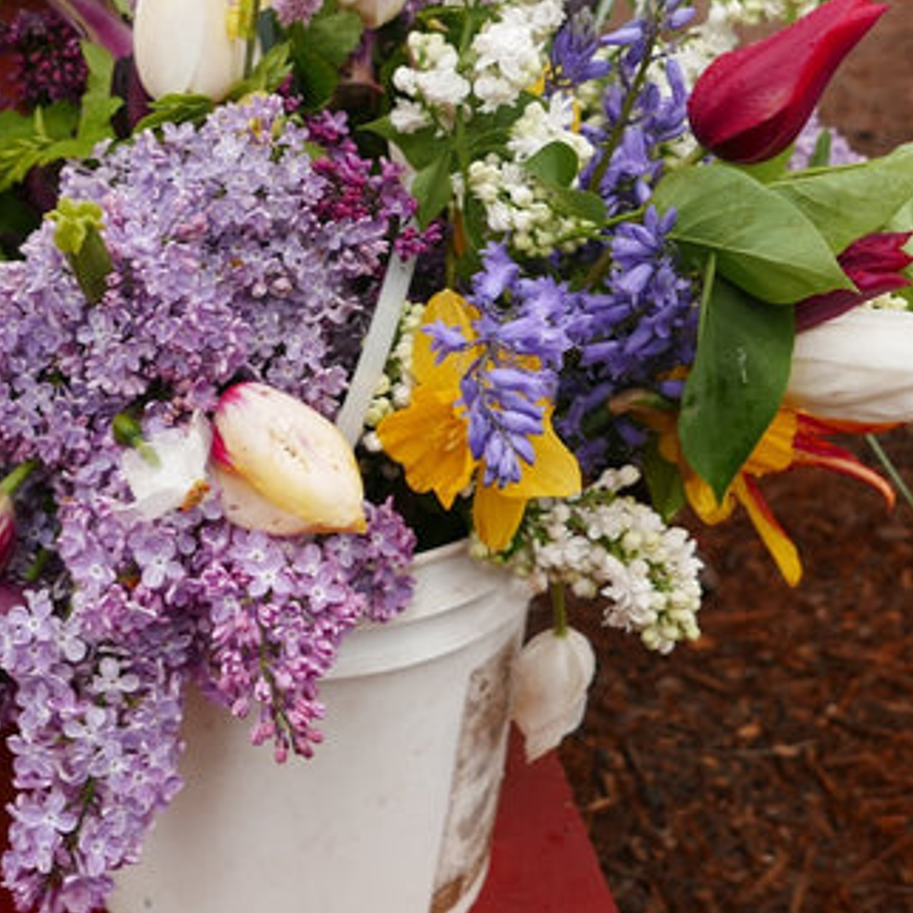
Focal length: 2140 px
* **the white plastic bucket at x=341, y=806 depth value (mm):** 1088
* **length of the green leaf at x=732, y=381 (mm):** 90
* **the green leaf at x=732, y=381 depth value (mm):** 960
